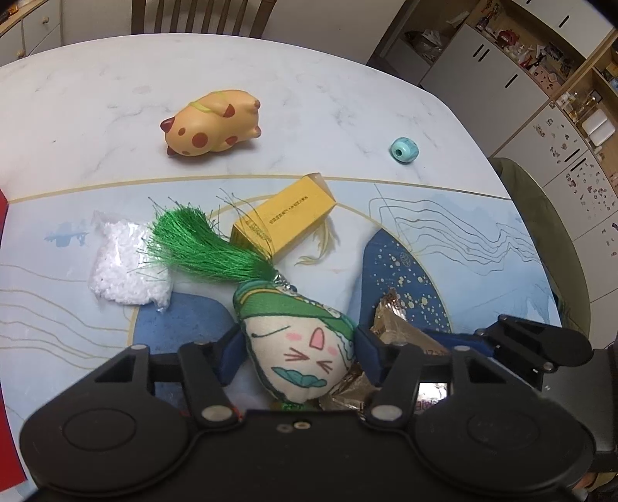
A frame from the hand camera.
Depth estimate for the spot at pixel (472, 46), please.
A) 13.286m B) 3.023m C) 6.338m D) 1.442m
D)
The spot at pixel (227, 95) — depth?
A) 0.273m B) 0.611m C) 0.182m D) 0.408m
C)
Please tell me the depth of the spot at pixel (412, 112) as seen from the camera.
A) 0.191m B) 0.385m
B)
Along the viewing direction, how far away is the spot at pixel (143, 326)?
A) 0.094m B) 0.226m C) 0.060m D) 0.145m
D)
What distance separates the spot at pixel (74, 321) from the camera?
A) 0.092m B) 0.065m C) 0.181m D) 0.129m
D)
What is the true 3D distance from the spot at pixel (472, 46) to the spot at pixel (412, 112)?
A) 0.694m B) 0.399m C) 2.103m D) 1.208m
C)
